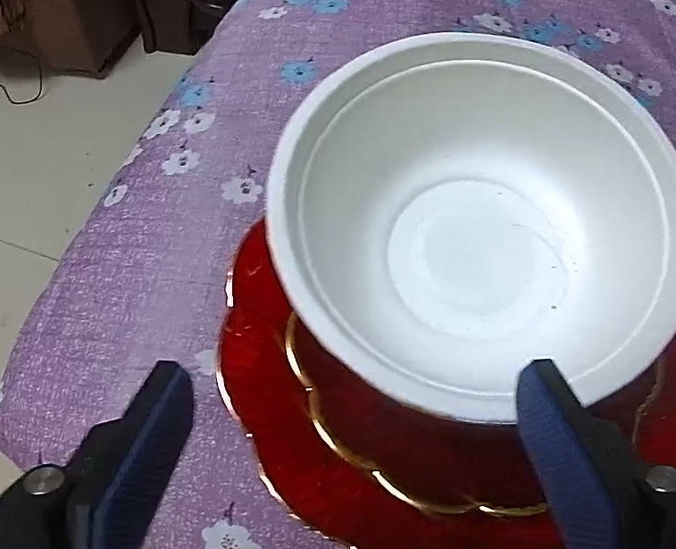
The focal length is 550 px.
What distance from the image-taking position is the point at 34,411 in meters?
0.23

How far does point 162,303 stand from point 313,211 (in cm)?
10.7

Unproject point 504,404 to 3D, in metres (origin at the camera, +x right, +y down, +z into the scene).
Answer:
(0.047, 0.038, 0.149)

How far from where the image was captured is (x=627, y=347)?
0.16 metres

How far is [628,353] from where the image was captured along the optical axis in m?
0.15

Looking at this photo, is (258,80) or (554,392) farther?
(258,80)

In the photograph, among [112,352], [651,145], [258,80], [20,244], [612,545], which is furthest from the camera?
[20,244]

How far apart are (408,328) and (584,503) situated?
112mm

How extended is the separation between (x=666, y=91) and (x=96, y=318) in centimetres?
38.6

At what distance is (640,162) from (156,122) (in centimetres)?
26.5

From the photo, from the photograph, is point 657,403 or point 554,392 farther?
point 657,403

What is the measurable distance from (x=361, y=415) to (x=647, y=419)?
0.396 feet

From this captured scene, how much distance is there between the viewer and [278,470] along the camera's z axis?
179 millimetres

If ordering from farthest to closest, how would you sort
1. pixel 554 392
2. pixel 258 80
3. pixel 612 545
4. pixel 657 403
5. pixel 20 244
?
pixel 20 244
pixel 258 80
pixel 657 403
pixel 554 392
pixel 612 545

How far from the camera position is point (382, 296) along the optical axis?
0.19m

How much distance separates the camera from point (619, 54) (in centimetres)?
34.4

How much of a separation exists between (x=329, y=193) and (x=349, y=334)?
5.4 centimetres

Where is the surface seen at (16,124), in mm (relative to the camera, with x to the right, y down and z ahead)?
(-925, -406, 1347)

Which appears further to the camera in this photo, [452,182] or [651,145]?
[452,182]

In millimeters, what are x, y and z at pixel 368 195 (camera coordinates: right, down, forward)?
(11, -29, 203)

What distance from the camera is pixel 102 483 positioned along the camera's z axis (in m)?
0.07

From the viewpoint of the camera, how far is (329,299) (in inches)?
6.83

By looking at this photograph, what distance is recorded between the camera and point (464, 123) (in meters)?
0.21
